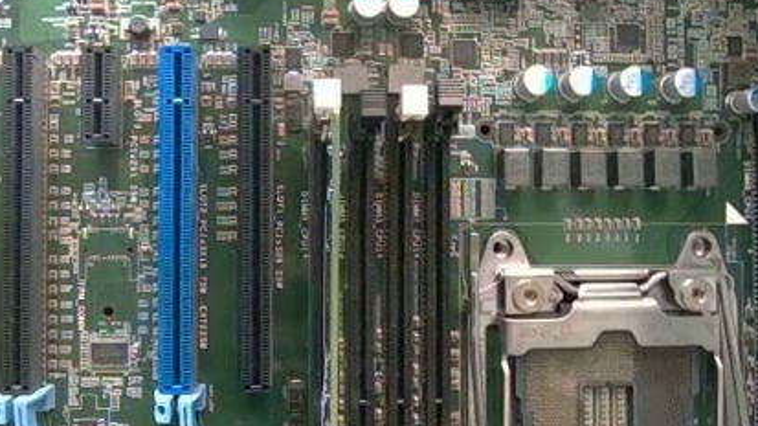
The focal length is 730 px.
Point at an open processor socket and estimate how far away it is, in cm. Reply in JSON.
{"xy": [608, 403], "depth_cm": 19.8}
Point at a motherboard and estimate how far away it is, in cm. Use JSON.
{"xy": [125, 303], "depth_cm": 19.8}
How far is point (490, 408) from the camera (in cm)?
19.7
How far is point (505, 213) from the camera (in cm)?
20.1
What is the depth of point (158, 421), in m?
0.185
